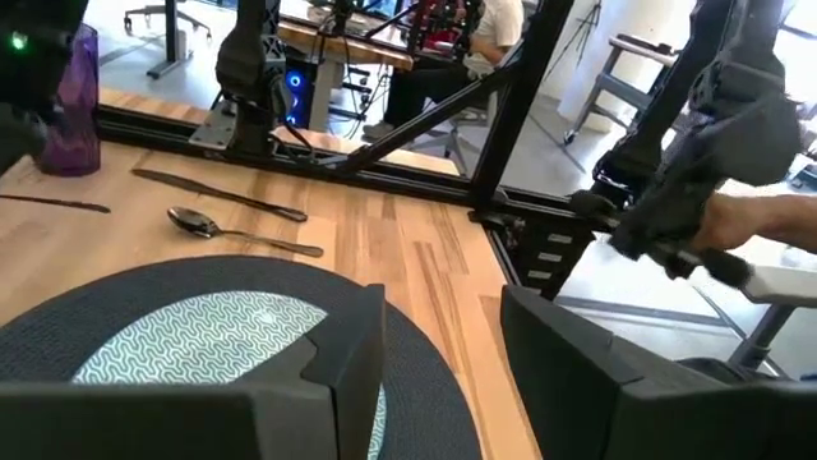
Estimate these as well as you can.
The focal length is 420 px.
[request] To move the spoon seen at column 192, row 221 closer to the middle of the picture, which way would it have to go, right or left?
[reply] right
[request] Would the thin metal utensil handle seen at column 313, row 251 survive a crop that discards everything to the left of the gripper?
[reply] no
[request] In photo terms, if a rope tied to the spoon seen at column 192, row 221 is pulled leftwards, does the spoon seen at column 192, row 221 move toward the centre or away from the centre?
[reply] away from the centre
